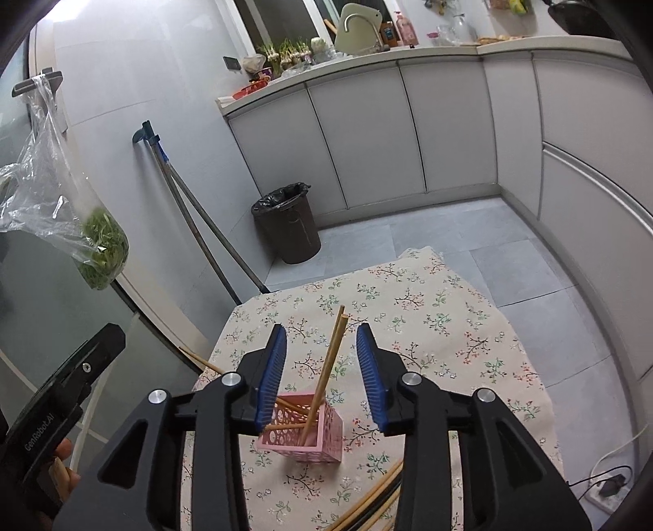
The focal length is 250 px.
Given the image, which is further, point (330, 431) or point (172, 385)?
point (172, 385)

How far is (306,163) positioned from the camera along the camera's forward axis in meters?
1.112

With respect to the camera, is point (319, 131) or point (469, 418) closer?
point (469, 418)

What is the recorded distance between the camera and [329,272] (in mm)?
1058

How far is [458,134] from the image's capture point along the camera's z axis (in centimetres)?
90.6

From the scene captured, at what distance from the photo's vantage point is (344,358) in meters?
0.400

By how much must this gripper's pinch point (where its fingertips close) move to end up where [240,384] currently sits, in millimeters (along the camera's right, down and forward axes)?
(-28, 2, -53)

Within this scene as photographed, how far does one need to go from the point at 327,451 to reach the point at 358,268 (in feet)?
2.700

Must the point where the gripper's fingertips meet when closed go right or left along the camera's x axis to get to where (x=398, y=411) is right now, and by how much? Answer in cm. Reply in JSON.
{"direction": "right", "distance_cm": 2.3}

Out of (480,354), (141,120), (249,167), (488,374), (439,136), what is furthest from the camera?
(249,167)

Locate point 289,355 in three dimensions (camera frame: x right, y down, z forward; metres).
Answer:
(-0.061, 0.157, 0.444)

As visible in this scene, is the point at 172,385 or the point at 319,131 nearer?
the point at 172,385

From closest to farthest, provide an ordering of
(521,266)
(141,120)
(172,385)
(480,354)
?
(480,354) < (172,385) < (141,120) < (521,266)

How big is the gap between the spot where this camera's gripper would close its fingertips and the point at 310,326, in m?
0.361

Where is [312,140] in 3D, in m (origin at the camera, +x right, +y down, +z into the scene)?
(-0.043, -0.586, 1.032)

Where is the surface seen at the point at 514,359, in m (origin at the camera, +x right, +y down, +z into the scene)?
(0.297, 0.138, 0.285)

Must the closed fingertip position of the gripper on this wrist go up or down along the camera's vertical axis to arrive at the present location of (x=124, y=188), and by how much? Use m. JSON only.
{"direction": "up", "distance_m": 0.248}

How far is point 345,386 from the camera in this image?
1.203 feet

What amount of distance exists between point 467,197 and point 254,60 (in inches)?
60.15

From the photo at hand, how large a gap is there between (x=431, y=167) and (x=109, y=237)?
3.981 feet

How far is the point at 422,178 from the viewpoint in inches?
42.75

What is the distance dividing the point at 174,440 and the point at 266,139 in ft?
3.972

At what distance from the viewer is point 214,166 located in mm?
883

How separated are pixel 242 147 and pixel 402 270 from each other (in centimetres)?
99.5

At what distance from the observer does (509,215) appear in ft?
3.049

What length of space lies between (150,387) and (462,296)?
646mm

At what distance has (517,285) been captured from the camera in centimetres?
66.2
